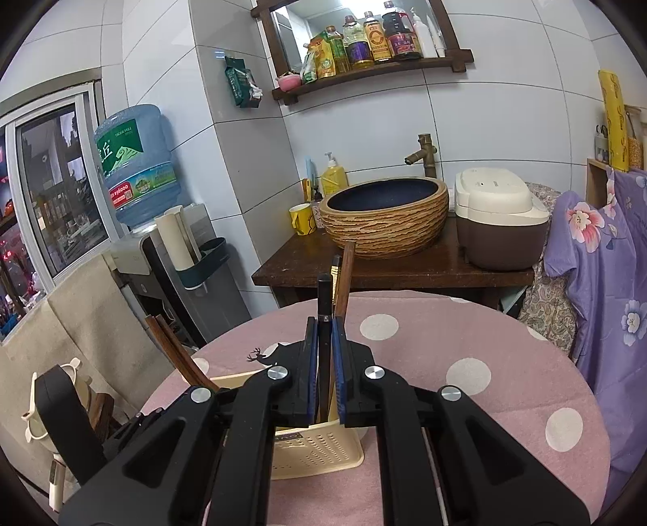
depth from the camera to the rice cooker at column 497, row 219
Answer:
384 mm
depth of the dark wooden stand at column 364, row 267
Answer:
627 mm
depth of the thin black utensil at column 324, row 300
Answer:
131 mm
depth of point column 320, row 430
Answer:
154 mm
